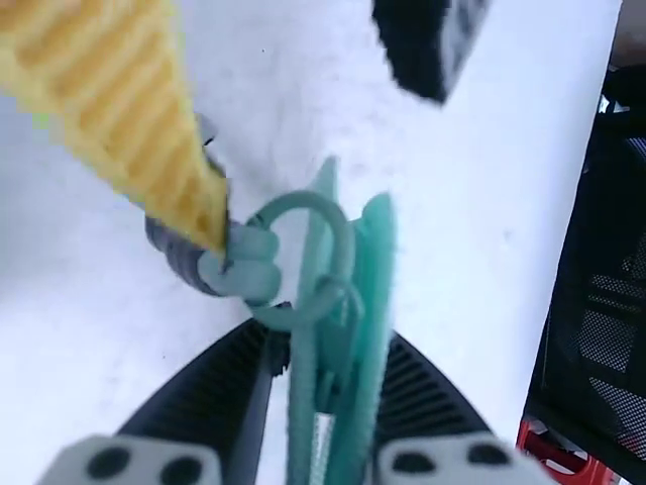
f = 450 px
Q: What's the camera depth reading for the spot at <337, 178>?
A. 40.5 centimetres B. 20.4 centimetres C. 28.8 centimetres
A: C
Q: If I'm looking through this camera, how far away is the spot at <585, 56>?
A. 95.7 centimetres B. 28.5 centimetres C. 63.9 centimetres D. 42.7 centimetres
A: D
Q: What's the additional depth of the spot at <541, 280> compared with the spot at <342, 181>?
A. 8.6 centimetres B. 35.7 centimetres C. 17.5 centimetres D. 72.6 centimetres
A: C
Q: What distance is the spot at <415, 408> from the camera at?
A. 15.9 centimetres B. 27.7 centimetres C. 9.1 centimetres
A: C
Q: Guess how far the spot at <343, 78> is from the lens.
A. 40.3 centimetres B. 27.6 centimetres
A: B
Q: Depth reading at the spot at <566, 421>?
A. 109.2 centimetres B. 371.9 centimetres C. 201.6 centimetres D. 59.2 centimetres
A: D
